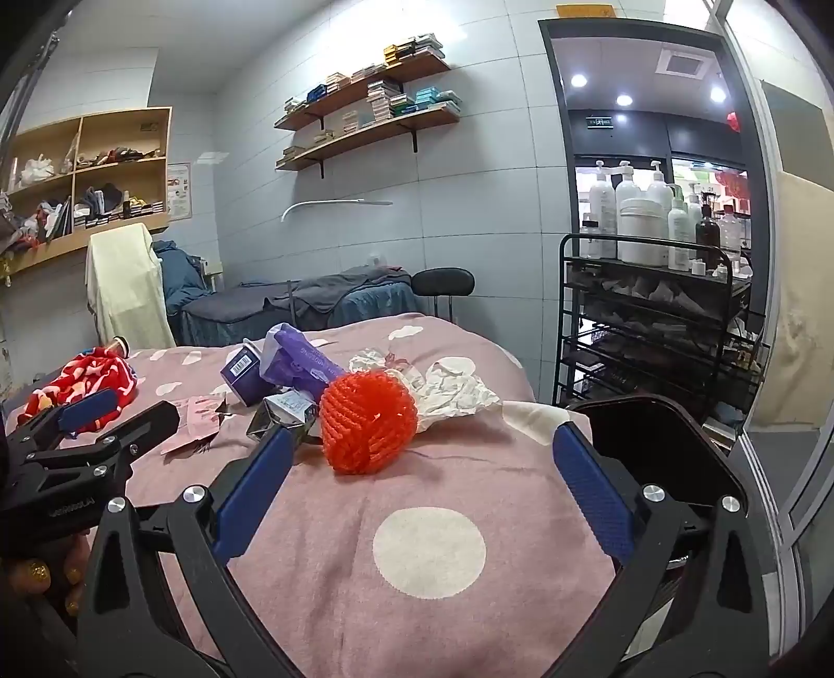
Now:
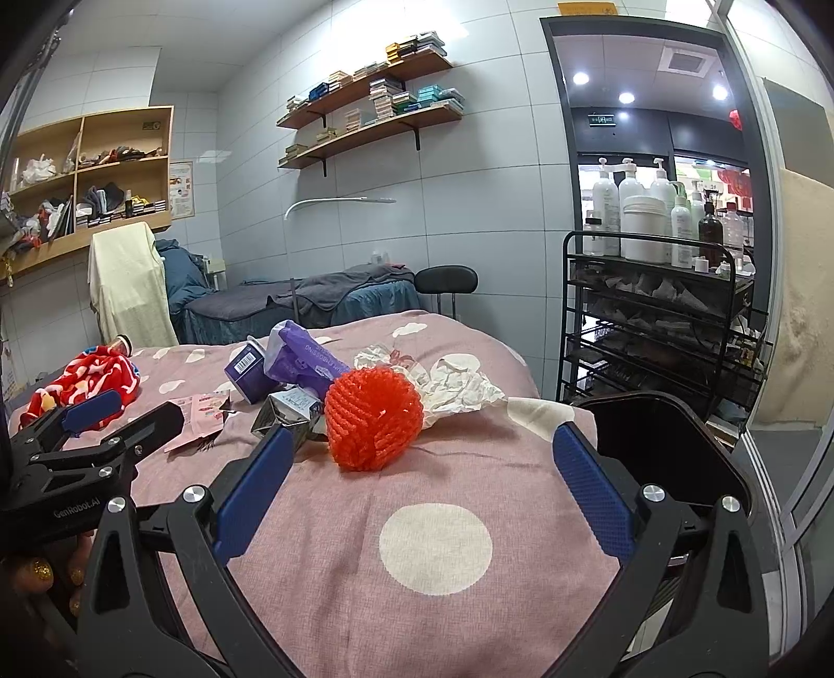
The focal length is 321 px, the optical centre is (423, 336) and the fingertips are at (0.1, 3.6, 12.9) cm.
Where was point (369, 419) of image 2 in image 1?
[363, 423]
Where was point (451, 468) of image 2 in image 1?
[445, 471]
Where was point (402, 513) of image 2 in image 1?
[396, 516]
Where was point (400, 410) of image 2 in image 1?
[394, 414]
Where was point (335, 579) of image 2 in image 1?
[329, 582]
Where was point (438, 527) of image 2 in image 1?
[432, 531]
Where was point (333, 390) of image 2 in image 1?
[328, 393]
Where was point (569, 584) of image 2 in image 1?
[563, 588]
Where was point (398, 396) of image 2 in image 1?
[392, 399]
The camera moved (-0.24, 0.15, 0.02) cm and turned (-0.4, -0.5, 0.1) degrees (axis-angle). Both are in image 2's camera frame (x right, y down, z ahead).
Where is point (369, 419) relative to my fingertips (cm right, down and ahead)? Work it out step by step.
Match in image 1: (363, 423)
Lens distortion: small
Corrected for the turn = (363, 423) rotated by (0.4, 0.5, -0.1) degrees = (366, 421)
Shift in x = 366 - 369 = -3 px, too small to triangulate
Depth by eye ≈ 23.0 cm
Right of the camera ≈ -4.0 cm
Down from the camera ≈ 6.1 cm
From the fingertips = (right, down, depth) - fingertips = (-4.0, 6.1, 23.0) - (0.1, 3.6, 12.9) = (-4.1, 2.5, 10.1) cm
If I closed now, would that point be between the fingertips? no
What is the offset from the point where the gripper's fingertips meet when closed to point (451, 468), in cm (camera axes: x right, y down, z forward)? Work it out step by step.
Match in image 1: (445, 471)
Lens distortion: small
Corrected for the turn = (445, 471) rotated by (0.4, 0.5, -0.1) degrees = (448, 468)
Shift in x = 448 - 451 = -3 px, too small to triangulate
Depth by eye ≈ 23.5 cm
Right of the camera ≈ 2.2 cm
Down from the camera ≈ 10.2 cm
From the fingertips = (right, down, depth) - fingertips = (2.2, 10.2, 23.5) - (0.1, 3.6, 12.9) = (2.1, 6.6, 10.6) cm
If I closed now, would that point be between the fingertips? no
